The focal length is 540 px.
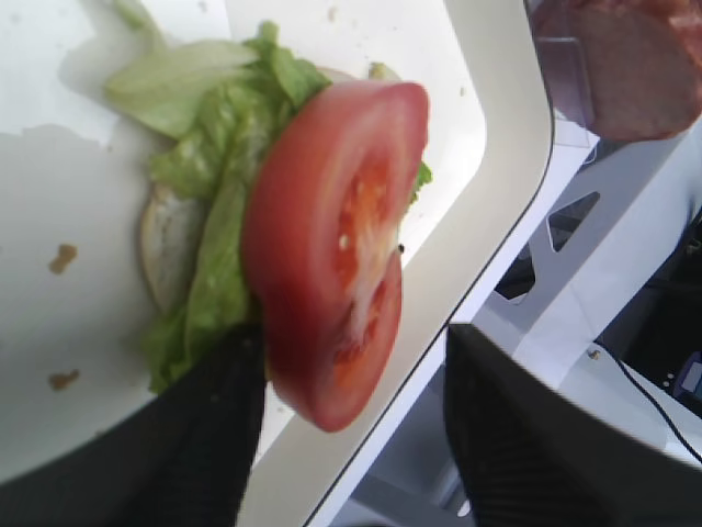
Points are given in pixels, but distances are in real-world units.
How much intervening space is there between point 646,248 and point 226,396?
404 mm

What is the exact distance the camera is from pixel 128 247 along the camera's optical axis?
132 millimetres

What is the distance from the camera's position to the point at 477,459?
9.8cm

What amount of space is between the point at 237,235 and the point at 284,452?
0.105m

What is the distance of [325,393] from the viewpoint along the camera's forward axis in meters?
0.126

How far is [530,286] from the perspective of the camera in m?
0.461

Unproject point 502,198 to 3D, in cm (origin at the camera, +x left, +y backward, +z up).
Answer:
(-6.1, -21.7, 1.6)

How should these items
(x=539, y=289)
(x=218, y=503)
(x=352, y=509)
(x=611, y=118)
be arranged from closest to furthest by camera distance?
(x=218, y=503) < (x=611, y=118) < (x=352, y=509) < (x=539, y=289)

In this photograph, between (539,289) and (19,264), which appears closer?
(19,264)

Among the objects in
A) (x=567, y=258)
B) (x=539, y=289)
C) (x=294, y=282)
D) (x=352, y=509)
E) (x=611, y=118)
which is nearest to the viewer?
(x=294, y=282)

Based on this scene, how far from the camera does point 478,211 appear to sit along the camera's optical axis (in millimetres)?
217

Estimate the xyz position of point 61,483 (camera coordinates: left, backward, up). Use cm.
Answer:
(3.3, -6.2, -2.8)

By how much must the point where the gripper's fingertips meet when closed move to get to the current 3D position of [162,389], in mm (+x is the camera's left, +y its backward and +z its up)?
(45, -5, -7)

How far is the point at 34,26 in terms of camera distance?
0.106 m

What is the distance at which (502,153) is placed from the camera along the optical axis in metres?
0.220

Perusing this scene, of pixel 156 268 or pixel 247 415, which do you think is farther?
pixel 156 268

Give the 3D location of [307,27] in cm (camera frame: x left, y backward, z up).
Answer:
(1.2, -14.9, 5.8)

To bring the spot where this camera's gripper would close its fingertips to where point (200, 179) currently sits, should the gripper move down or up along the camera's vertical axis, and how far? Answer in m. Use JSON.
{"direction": "up", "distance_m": 0.041}

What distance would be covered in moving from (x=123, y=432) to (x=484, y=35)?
16.7cm

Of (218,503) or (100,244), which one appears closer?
(218,503)

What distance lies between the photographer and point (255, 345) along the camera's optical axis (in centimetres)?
11.0

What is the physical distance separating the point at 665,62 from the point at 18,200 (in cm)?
18.7

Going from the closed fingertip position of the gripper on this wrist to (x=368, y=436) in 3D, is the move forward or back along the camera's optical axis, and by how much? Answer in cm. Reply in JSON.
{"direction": "forward", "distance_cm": 6.6}

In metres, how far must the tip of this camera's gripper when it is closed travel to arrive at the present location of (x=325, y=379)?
0.009

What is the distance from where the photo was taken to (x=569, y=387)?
1.838ft

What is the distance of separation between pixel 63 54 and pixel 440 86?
124mm

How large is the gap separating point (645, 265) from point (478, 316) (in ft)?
0.467
